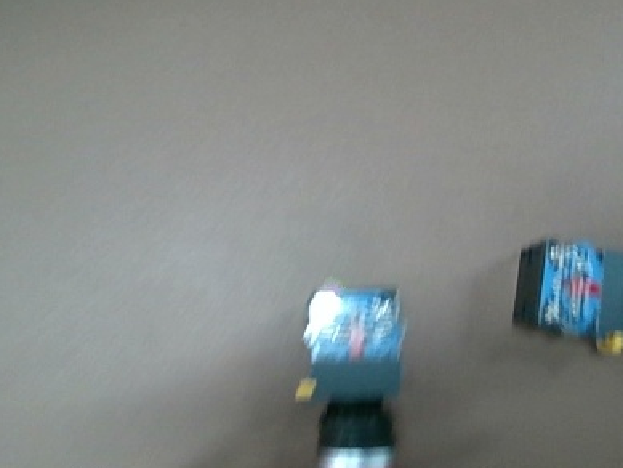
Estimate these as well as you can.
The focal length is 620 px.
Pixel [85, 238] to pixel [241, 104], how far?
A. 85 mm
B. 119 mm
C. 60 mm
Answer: A. 85 mm
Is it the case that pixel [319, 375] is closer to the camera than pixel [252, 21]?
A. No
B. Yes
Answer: B. Yes
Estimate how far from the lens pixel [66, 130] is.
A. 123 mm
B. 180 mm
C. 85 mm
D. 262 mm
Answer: D. 262 mm
